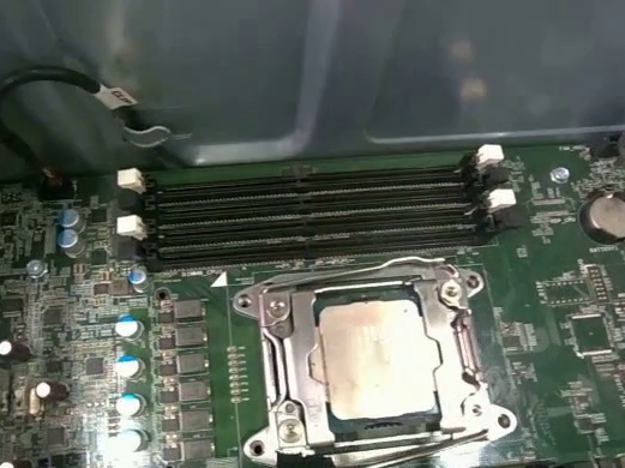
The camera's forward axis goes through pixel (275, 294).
**Taking the camera as the origin, where is the cpu? Express it as x, y, z in metres along x right, y down, z forward.**
0.038, 0.024, 0.179

